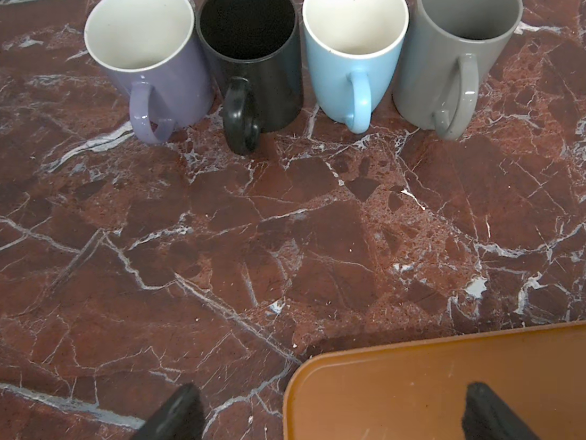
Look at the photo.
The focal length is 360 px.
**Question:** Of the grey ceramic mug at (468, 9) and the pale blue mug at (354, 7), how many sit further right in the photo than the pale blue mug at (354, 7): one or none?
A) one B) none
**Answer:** A)

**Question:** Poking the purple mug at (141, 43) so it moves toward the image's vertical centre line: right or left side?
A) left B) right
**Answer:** A)

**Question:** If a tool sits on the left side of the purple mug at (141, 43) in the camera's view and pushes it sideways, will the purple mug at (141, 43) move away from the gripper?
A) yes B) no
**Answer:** B)

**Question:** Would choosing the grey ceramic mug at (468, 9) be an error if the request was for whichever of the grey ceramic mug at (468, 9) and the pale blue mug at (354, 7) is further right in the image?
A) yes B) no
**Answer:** B)

